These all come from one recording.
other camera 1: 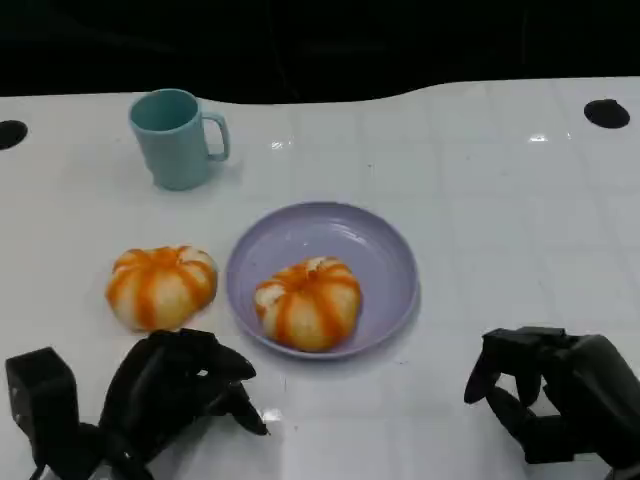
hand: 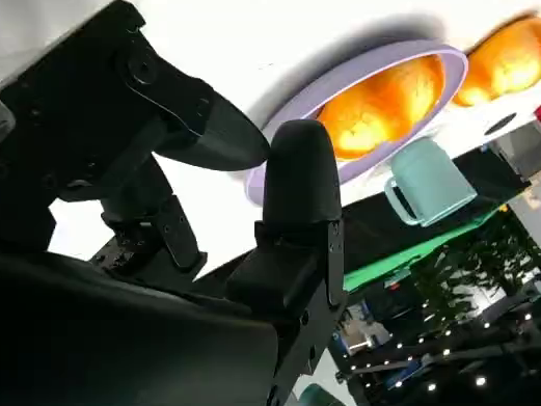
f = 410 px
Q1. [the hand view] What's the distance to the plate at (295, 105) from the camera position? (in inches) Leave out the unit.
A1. 10.0

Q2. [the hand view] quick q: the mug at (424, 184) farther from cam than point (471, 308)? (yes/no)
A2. no

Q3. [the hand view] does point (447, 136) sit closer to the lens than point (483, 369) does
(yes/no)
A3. yes

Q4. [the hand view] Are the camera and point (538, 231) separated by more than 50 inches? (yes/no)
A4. yes

